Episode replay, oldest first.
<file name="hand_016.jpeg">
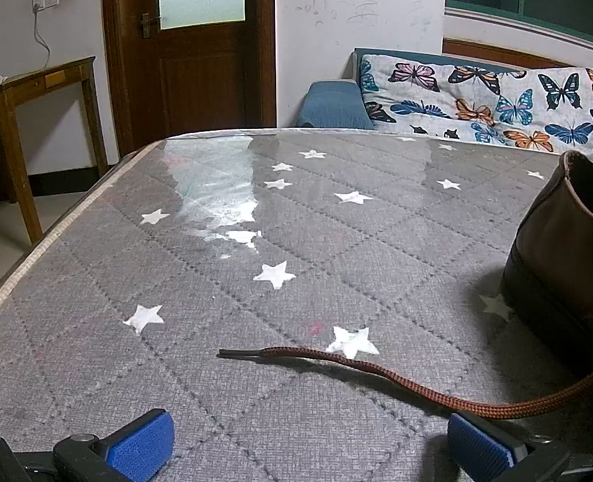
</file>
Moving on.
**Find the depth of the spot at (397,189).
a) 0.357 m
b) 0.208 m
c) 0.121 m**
a)

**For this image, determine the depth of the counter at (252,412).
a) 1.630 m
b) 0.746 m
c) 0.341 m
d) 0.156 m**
d)

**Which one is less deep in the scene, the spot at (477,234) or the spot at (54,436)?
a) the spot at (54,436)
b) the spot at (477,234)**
a)

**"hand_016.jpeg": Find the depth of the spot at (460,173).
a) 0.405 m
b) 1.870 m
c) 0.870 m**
a)

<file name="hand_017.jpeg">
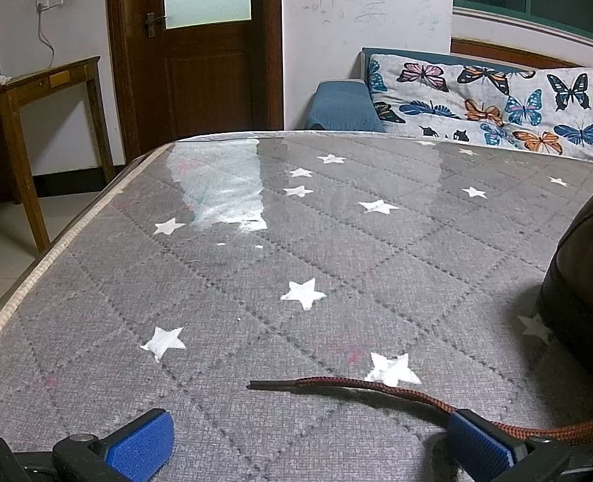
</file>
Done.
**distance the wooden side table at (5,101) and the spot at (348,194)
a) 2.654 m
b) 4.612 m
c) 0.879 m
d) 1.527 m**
d)

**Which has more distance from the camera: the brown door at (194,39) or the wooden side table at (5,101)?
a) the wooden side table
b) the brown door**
b)

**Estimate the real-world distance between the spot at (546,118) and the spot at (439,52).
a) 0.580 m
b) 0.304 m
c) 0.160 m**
a)

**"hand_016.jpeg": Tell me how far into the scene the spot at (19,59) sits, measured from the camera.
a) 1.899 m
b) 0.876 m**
a)

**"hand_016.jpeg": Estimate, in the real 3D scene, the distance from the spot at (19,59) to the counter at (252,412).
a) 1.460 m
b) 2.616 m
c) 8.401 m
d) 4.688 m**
b)

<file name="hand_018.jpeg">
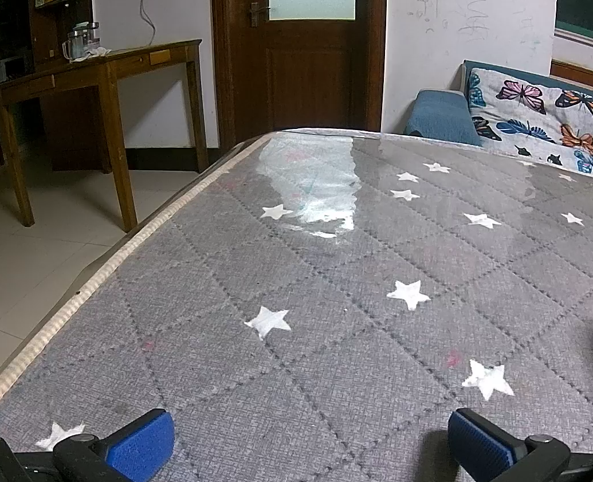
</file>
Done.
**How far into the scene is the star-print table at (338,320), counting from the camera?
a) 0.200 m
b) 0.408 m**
a)

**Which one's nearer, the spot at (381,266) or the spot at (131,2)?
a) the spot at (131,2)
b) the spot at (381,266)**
b)

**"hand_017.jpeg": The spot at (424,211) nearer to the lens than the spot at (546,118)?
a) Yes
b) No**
a)

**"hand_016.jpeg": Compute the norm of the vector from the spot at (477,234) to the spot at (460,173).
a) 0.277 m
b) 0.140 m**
b)

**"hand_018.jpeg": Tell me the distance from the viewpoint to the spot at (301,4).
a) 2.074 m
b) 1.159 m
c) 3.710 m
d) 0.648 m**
a)

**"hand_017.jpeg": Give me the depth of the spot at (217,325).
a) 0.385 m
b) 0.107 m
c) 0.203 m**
c)

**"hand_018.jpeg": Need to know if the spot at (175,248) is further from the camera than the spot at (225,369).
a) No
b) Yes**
b)

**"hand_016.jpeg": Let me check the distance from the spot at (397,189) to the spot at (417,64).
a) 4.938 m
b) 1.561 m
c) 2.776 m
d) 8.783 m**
b)

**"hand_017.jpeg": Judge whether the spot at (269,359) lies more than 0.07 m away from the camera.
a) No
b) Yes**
b)

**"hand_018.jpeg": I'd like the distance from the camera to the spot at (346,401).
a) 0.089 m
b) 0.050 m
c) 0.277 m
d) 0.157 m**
d)

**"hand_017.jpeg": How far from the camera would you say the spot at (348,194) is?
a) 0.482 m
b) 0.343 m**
b)

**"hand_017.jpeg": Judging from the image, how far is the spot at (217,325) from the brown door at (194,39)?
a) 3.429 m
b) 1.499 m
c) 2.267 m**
c)

